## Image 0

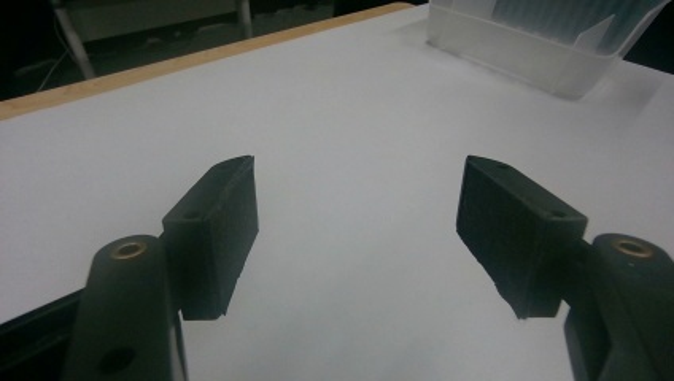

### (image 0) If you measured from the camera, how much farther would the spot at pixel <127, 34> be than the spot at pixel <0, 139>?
117.7 centimeters

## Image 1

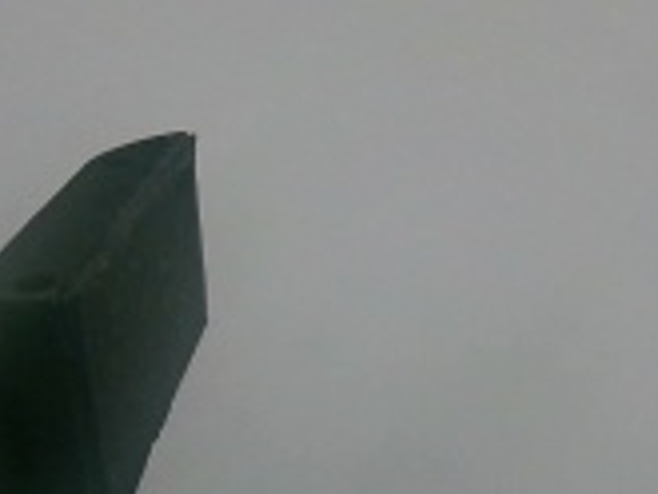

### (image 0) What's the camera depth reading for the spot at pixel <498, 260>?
8.8 centimeters

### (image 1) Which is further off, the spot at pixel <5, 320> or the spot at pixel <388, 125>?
the spot at pixel <388, 125>

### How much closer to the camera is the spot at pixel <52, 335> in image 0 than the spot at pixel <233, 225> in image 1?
18.7 centimeters

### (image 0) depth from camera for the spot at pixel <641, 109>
38.6 centimeters

